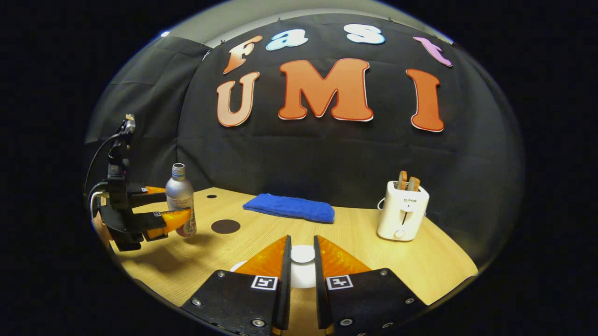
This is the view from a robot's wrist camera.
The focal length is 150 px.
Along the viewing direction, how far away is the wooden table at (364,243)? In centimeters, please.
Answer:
35.1 cm
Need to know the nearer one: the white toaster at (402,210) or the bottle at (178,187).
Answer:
the bottle
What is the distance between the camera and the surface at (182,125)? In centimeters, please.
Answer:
84.0 cm
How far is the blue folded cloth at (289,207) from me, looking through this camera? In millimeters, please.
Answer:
569 mm
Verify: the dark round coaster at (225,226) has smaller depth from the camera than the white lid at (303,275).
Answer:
no
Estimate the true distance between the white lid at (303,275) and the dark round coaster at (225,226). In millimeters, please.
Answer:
438 mm
